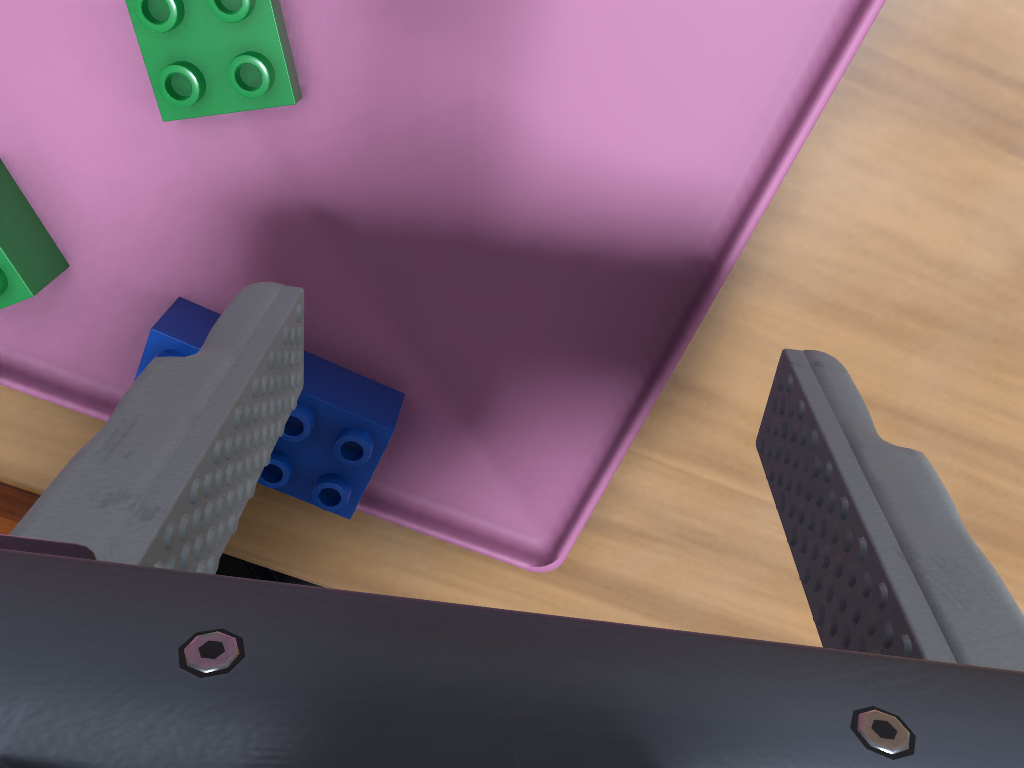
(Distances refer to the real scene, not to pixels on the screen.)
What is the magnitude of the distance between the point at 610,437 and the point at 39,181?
0.158 m

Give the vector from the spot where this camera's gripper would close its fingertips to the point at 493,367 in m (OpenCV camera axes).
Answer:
(-0.009, -0.001, 0.085)

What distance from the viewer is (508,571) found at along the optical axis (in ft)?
0.944

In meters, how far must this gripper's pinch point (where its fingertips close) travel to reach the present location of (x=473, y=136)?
0.079

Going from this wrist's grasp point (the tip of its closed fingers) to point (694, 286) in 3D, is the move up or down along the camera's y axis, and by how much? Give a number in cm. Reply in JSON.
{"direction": "up", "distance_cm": 2.1}

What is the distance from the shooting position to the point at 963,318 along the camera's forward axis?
24.0 centimetres

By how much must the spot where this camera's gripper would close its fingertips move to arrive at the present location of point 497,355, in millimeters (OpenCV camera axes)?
(-8, -5, 83)

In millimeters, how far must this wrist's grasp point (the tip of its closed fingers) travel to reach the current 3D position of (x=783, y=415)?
42

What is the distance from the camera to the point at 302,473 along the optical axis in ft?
0.803

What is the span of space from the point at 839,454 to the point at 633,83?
0.373 ft

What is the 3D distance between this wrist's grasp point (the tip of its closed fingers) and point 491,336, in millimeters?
82

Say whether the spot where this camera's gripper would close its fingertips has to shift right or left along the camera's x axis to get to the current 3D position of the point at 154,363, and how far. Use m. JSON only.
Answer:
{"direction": "left", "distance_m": 0.054}

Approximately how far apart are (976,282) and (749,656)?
0.193 meters

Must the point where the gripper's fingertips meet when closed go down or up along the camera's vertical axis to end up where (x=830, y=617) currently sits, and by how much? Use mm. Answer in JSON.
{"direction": "down", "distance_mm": 33}

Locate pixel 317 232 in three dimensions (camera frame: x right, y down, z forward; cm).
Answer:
(-4.8, -3.7, 23.3)

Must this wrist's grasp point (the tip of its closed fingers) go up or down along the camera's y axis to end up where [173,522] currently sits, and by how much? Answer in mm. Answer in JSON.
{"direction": "down", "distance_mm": 18}

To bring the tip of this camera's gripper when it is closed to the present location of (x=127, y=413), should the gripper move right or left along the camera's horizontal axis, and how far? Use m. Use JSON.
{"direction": "left", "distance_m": 0.053}

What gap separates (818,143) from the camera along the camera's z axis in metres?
0.220

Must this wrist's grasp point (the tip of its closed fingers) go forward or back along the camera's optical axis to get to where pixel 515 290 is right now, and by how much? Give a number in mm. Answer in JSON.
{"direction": "forward", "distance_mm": 74}

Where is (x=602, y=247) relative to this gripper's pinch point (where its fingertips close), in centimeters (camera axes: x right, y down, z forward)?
(1.8, -3.1, 6.7)
